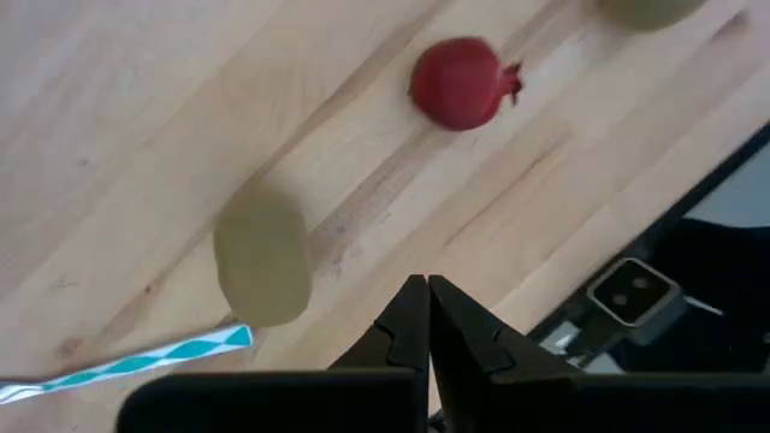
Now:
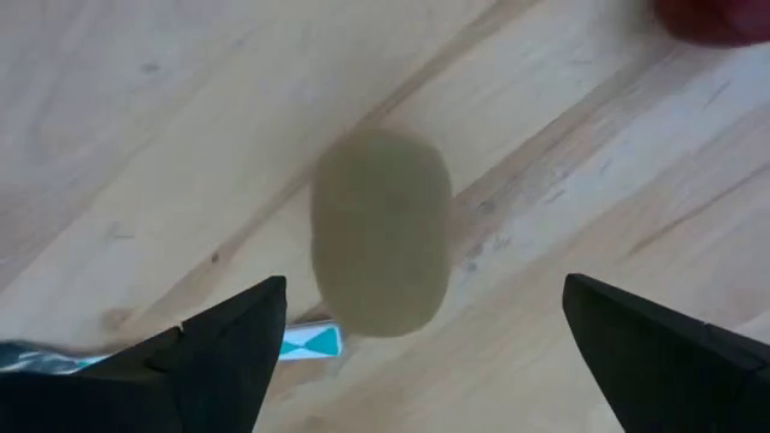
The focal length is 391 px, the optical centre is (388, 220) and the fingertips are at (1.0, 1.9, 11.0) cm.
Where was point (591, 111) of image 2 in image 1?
[397, 162]
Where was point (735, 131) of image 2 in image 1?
[488, 165]
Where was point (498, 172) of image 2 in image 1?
[344, 207]
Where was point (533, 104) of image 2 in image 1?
[358, 162]
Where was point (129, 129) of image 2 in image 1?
[67, 208]
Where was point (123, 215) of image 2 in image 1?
[69, 268]
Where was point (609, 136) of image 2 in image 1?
[412, 177]
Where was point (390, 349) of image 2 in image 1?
[290, 334]
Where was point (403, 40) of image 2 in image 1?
[262, 134]
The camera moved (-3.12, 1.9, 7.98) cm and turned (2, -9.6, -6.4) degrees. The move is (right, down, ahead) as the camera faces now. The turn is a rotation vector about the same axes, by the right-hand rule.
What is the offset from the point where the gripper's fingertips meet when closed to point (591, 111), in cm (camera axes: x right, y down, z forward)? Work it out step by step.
Match in image 1: (397, 162)
Lens distortion: small
Without the rotation = (397, 162) rotated by (-2, 9.6, 6.4) degrees = (469, 180)
Parallax in x = 469 - 591 = -122 px
Pixels from centre = 469 - 388 = 81 px
Depth = (focal length × move right - pixels from centre × move ahead) / parallax = (391 × (-3.12) - 81 × 7.98) / (-122) = (-1219.92 - 646.38) / (-122) = -1866.3 / (-122) = 15.3 cm
Right of the camera = (x - centre x) × depth / focal length = (591 - 388) × 15.3 / 391 = 7.9 cm
Down from the camera = (y - centre y) × depth / focal length = (111 - 220) × 15.3 / 391 = -4.3 cm
Offset = (right, down, depth) - fingertips = (7.9, -4.3, 15.3) - (1.0, 1.9, 11.0) = (6.9, -6.2, 4.3) cm
Is that point where the fingertips would close? no
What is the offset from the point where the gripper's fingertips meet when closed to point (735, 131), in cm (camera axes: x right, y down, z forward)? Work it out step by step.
Match in image 1: (488, 165)
Lens distortion: small
Without the rotation = (488, 165) rotated by (-2, 9.6, 6.4) degrees = (566, 192)
Parallax in x = 566 - 735 = -169 px
Pixels from centre = 566 - 388 = 178 px
Depth = (focal length × move right - pixels from centre × move ahead) / parallax = (391 × (-3.12) - 178 × 7.98) / (-169) = (-1219.92 - 1420.44) / (-169) = -2640.36 / (-169) = 15.6 cm
Right of the camera ≈ 14.1 cm
Down from the camera ≈ -3.6 cm
Offset = (right, down, depth) - fingertips = (14.1, -3.6, 15.6) - (1.0, 1.9, 11.0) = (13.1, -5.5, 4.6) cm
Is that point where the fingertips would close? no
